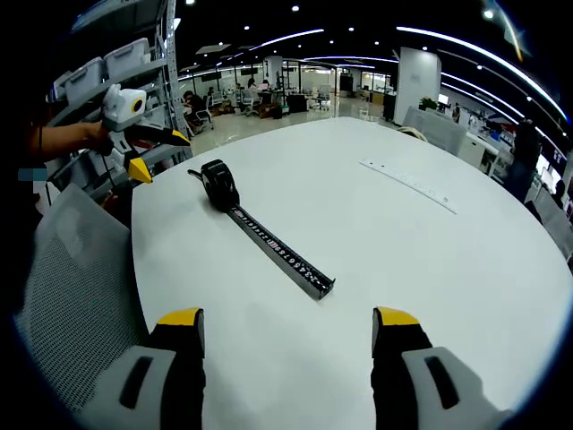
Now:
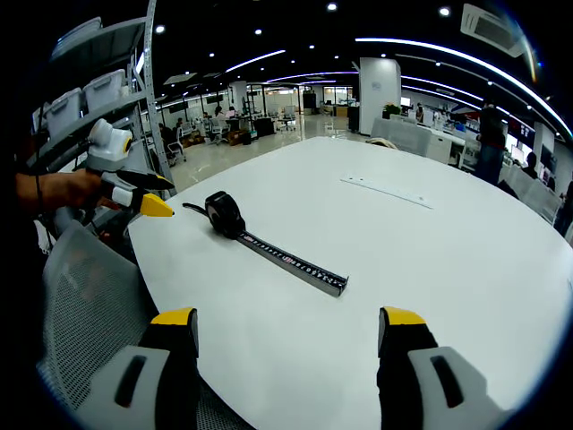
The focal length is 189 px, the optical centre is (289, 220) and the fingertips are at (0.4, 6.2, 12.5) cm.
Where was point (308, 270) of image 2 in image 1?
[291, 262]
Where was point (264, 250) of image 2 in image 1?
[251, 229]
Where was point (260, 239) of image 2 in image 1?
[251, 216]
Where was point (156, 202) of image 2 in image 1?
[137, 168]
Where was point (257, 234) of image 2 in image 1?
[250, 210]
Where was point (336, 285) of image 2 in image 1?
[319, 286]
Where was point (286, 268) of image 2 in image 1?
[269, 254]
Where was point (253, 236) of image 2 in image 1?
[244, 212]
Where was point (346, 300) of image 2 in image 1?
[328, 305]
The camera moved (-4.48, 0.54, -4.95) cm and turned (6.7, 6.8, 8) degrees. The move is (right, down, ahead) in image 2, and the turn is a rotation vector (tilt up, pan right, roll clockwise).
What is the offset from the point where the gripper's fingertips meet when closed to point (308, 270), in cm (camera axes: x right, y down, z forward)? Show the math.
In image 1: (291, 262)
Lens distortion: small
Corrected for the turn = (291, 262) rotated by (-6.7, -6.8, -8) degrees = (276, 287)
Parallax in x = 276 - 308 = -32 px
Pixels from centre = 276 - 289 = -13 px
Depth = (focal length * move right - pixels from centre * move ahead) / parallax = (189 * (-4.48) - (-13) * (-4.95)) / (-32) = (-846.72 - 64.35) / (-32) = -911.07 / (-32) = 28.5 cm
Right of the camera ≈ 2.9 cm
Down from the camera ≈ 7.7 cm
Offset = (right, down, depth) - fingertips = (2.9, 7.7, 28.5) - (0.4, 6.2, 12.5) = (2.5, 1.5, 16.0) cm
Between the fingers? no
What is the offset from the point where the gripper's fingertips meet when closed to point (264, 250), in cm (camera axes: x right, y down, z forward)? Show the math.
In image 1: (251, 229)
Lens distortion: small
Corrected for the turn = (251, 229) rotated by (-6.7, -6.8, -8) degrees = (230, 259)
Parallax in x = 230 - 264 = -34 px
Pixels from centre = 230 - 289 = -59 px
Depth = (focal length * move right - pixels from centre * move ahead) / parallax = (189 * (-4.48) - (-59) * (-4.95)) / (-34) = (-846.72 - 292.05) / (-34) = -1138.77 / (-34) = 33.5 cm
Right of the camera = (x - centre x) * depth / focal length = (264 - 289) * 33.5 / 189 = -4.4 cm
Down from the camera = (y - centre y) * depth / focal length = (250 - 220) * 33.5 / 189 = 5.3 cm
Offset = (right, down, depth) - fingertips = (-4.4, 5.3, 33.5) - (0.4, 6.2, 12.5) = (-4.8, -0.9, 21.0) cm
Between the fingers? no
